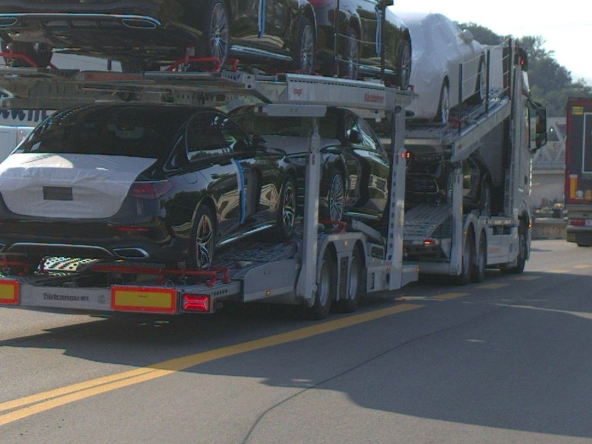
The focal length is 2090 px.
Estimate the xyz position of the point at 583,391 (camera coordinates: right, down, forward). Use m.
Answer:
(1.98, 1.16, 14.54)

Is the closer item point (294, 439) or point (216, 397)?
point (294, 439)

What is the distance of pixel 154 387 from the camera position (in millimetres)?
14182

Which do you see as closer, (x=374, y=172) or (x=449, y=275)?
(x=374, y=172)

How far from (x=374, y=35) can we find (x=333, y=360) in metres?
7.55

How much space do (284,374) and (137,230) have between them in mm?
2178

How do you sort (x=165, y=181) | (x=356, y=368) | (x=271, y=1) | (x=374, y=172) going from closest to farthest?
(x=356, y=368)
(x=165, y=181)
(x=271, y=1)
(x=374, y=172)

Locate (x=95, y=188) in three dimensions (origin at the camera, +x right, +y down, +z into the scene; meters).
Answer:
(-1.63, -0.27, 16.90)

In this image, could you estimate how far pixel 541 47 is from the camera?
34.4 meters

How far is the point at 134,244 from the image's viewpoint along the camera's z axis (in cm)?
1874

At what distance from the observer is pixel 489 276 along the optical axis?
30.2 metres

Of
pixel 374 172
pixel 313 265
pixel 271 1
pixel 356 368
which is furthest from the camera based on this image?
pixel 374 172

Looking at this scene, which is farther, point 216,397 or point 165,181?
point 165,181

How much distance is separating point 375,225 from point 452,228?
467cm

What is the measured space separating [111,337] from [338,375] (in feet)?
10.3

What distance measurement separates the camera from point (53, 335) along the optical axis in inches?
700

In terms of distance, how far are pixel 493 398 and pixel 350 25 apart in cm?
774

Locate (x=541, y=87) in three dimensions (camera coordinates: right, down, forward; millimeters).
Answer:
(3950, -2151, 33833)

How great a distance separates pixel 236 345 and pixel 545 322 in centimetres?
530

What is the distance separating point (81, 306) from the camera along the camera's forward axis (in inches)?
678

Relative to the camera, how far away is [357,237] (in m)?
21.5

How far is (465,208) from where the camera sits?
2902cm

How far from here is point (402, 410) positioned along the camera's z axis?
42.9 feet
